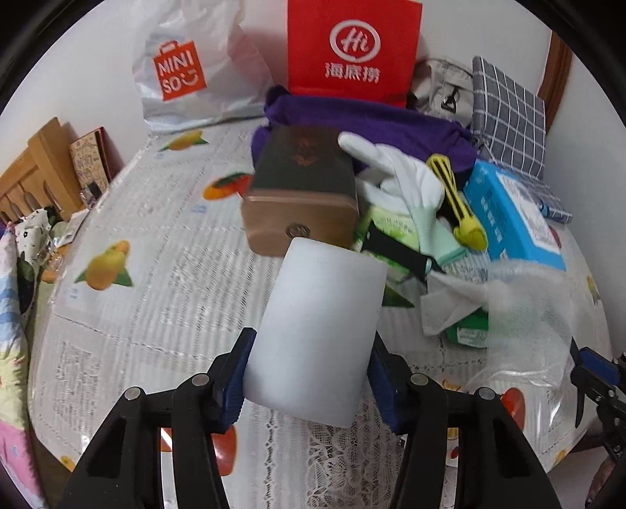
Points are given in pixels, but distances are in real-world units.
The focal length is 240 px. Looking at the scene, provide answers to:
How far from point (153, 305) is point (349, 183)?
0.182 m

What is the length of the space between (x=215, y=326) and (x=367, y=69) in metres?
0.450

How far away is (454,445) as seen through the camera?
11.1 cm

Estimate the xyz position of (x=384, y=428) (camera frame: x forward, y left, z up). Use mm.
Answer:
(130, -50, -104)

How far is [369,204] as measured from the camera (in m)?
0.211

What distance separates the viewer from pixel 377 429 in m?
0.130

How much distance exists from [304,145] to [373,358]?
17.4 cm

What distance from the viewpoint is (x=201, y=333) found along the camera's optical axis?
0.525 feet

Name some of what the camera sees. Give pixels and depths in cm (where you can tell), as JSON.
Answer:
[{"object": "desk", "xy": [129, 282], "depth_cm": 17.8}, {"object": "red paper carrier bag", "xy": [354, 49]}, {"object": "white foam block", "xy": [319, 333], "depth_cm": 9.7}]

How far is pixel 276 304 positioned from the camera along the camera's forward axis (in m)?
0.106

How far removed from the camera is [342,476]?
0.111 m

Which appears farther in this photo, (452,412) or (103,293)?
(103,293)

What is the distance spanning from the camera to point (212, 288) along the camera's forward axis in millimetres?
180

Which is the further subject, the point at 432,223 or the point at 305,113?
the point at 305,113

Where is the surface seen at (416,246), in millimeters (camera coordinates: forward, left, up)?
(189, -91, 22)

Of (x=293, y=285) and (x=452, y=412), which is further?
(x=293, y=285)

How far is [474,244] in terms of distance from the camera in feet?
0.627

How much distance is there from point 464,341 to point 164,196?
1.118 ft
